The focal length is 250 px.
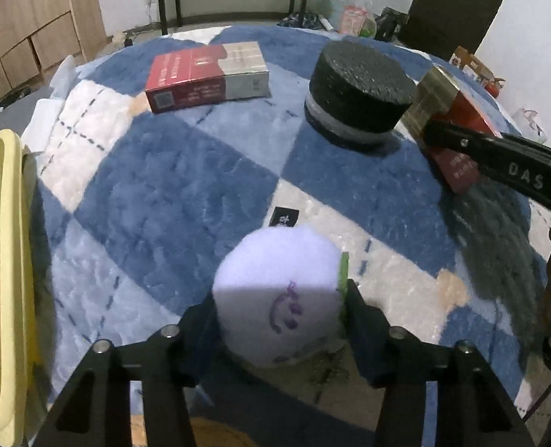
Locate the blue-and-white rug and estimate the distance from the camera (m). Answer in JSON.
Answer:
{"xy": [165, 199], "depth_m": 0.131}

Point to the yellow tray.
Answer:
[13,279]

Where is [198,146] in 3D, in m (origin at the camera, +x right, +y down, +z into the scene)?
(-0.048, -0.048, 0.146)

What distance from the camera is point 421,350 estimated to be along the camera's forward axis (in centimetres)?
6.2

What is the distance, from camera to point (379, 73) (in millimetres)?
118

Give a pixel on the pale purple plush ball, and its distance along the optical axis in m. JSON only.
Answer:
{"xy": [279, 295], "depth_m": 0.095}

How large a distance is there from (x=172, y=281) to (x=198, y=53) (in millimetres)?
158

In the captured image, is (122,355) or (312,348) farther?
(312,348)

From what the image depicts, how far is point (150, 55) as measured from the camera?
0.622 ft

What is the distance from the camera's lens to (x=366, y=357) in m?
0.07

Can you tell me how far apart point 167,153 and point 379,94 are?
13.0cm

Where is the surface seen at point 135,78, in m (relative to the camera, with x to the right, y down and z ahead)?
(-0.129, -0.133, 0.173)

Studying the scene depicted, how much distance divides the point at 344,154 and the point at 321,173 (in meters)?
0.02

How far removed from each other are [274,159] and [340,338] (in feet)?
0.35

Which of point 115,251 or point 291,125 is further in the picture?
point 291,125

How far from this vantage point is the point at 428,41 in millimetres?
1184

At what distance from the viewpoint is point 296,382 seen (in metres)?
0.10

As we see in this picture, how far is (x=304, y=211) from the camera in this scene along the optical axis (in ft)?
0.44

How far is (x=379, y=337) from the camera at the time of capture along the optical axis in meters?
0.07

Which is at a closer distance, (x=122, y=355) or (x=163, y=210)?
(x=122, y=355)
